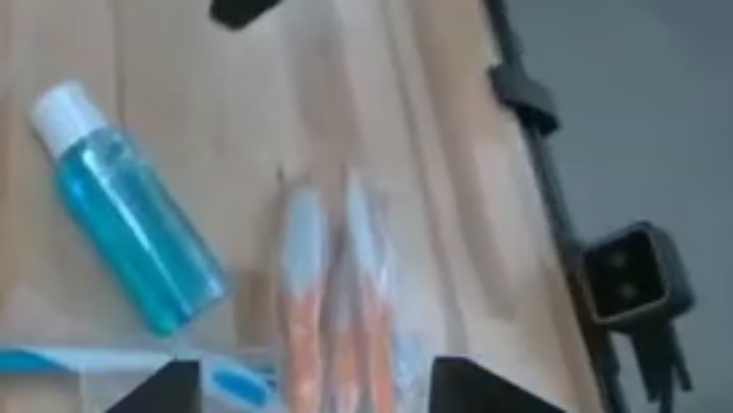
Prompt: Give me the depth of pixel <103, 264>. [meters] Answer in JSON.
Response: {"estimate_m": 0.289}

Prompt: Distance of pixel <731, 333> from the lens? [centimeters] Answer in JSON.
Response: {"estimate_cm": 266.5}

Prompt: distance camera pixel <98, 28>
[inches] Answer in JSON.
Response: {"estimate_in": 13.3}

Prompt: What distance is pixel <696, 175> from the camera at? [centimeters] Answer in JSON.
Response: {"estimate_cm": 302.8}

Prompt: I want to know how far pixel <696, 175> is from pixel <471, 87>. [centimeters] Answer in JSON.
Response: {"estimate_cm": 270.0}

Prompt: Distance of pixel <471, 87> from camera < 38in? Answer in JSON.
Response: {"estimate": true}

